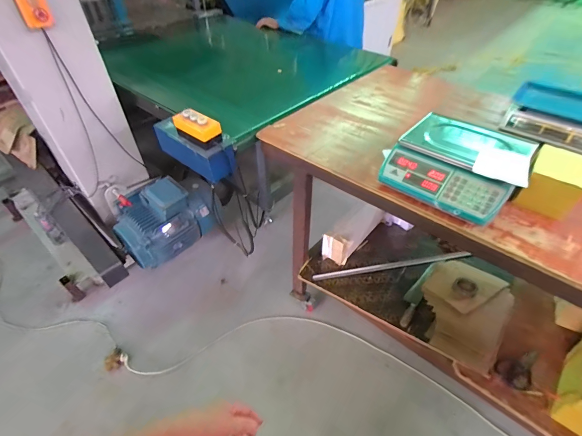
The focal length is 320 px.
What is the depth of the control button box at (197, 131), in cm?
102.6
